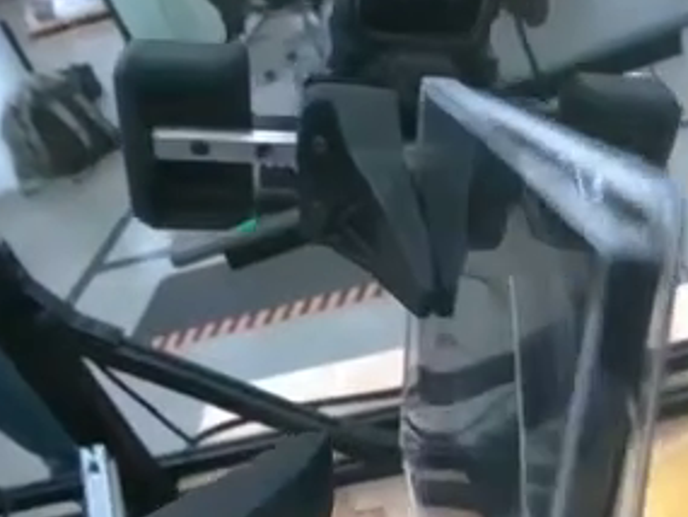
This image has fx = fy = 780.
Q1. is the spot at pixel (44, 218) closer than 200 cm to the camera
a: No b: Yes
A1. a: No

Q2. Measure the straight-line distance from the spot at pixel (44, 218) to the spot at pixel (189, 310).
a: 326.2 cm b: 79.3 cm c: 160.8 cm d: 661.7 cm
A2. c: 160.8 cm

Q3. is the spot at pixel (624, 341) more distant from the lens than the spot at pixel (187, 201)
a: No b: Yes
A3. a: No

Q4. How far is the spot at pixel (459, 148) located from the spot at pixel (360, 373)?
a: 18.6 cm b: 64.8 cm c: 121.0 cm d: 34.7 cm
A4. b: 64.8 cm

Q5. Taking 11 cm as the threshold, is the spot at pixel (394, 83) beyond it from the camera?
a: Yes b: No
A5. a: Yes

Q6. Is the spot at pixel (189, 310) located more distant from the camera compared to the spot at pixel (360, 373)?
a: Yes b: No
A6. a: Yes

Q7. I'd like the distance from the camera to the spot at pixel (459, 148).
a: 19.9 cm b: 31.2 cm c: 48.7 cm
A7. a: 19.9 cm

